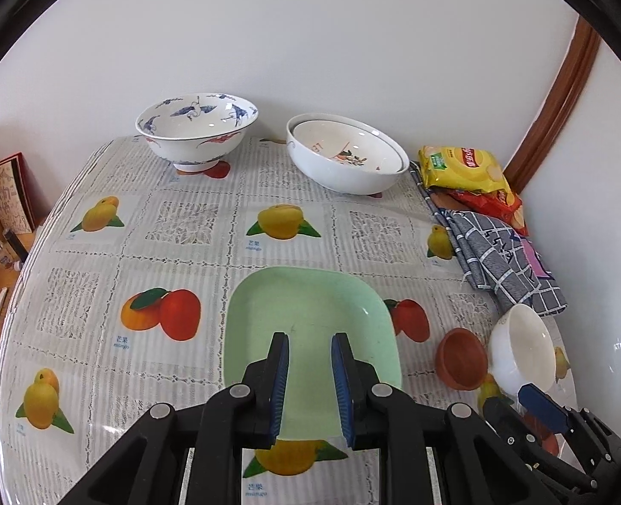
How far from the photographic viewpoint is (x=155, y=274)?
0.772ft

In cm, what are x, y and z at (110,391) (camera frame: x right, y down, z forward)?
(-17.3, 11.4, 15.2)

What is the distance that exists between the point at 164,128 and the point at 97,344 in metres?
0.335

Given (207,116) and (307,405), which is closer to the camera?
(307,405)

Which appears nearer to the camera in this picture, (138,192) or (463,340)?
(463,340)

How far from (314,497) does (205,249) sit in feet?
0.863

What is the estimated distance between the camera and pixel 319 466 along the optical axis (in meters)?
0.160

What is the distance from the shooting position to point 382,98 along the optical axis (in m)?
0.433

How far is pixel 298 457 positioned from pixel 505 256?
42.8 cm

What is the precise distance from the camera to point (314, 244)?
310 millimetres

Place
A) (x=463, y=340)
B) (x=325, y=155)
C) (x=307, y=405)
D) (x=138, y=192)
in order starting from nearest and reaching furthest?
1. (x=307, y=405)
2. (x=463, y=340)
3. (x=138, y=192)
4. (x=325, y=155)

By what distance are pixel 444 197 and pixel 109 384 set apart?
1.884 feet

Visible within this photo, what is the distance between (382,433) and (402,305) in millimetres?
241

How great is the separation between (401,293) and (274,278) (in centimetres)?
15.5

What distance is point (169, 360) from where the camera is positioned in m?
0.189

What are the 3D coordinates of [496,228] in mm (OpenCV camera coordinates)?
(324, -48, 374)

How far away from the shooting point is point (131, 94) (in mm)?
337

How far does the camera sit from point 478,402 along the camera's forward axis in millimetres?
221

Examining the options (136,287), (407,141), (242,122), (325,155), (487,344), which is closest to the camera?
(136,287)

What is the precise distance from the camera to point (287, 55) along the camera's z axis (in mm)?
355

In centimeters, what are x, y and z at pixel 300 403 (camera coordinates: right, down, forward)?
(-0.8, 11.9, 18.5)

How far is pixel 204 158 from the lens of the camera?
0.312m
